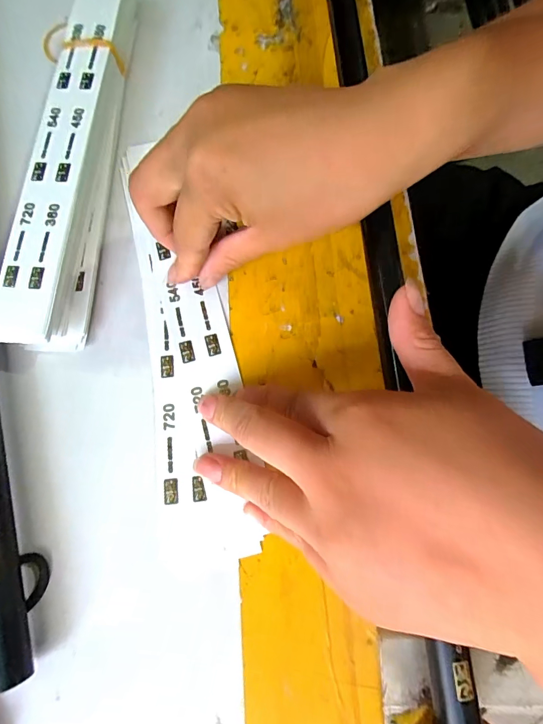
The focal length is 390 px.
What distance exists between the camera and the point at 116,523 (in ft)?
0.66

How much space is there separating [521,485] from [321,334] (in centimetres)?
12.6

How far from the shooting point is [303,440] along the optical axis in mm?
146

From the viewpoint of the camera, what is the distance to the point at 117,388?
8.52 inches

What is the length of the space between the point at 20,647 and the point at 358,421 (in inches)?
7.08

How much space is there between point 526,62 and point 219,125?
0.449ft

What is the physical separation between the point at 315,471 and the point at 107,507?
0.404ft

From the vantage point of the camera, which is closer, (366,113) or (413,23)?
(366,113)

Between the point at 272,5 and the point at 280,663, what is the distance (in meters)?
0.41

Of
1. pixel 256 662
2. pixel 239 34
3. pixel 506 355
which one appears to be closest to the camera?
pixel 256 662

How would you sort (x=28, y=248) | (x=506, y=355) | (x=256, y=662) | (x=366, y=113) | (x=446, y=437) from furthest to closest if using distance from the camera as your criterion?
(x=506, y=355) > (x=28, y=248) > (x=256, y=662) > (x=366, y=113) > (x=446, y=437)

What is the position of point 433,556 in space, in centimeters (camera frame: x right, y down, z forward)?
(4.7, 5.7, 11.5)

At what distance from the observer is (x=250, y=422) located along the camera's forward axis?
0.526ft

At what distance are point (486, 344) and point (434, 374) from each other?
8.36 inches

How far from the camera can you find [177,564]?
194 millimetres

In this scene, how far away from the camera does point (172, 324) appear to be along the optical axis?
0.22 metres

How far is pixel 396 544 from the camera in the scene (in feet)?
0.39

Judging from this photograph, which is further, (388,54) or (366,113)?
(388,54)

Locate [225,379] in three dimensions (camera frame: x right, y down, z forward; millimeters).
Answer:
(-25, 9, 213)

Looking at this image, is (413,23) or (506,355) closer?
(506,355)

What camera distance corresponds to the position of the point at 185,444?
0.20 metres

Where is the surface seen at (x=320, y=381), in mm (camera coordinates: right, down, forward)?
(27, 10, 211)

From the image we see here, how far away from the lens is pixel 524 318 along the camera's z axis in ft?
0.98
